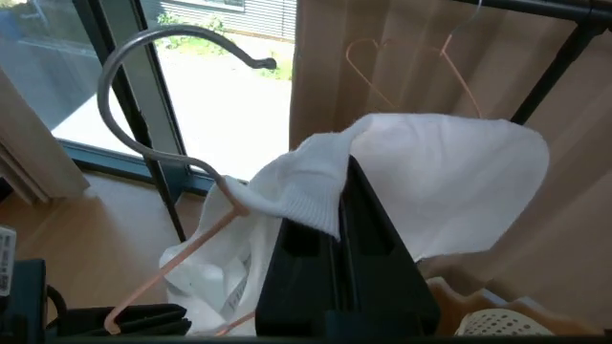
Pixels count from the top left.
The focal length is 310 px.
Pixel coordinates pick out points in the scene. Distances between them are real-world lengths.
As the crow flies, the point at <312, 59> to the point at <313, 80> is 0.039 m.
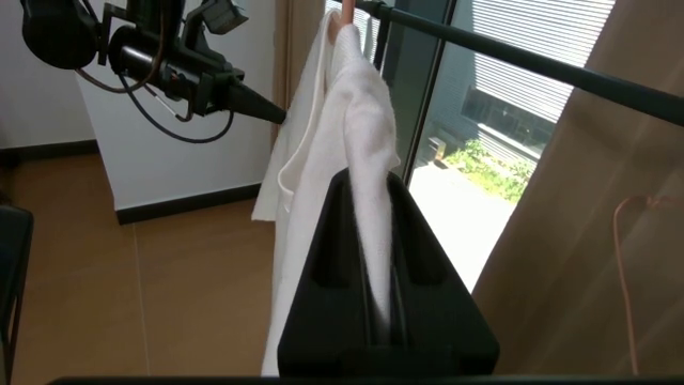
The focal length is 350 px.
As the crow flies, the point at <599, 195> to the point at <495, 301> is 0.238 m.
